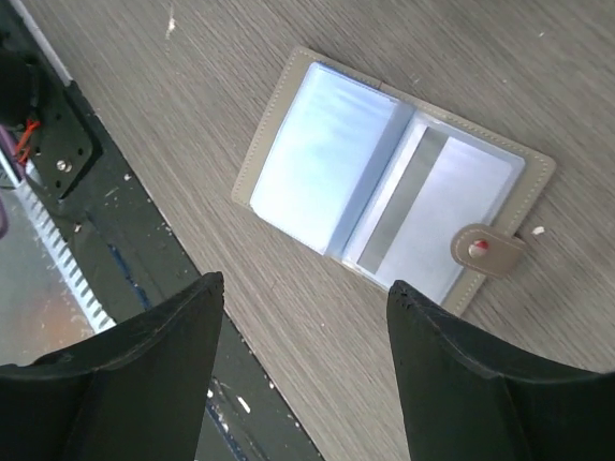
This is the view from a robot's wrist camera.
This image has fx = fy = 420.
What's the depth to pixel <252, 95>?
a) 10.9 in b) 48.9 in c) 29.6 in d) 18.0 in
a
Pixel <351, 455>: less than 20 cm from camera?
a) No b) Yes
a
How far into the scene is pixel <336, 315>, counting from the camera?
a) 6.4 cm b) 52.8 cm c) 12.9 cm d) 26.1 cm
d
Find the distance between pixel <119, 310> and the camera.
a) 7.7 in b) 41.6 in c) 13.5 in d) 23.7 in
c
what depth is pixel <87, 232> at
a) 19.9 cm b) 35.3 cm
b
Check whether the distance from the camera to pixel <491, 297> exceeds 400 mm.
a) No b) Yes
a
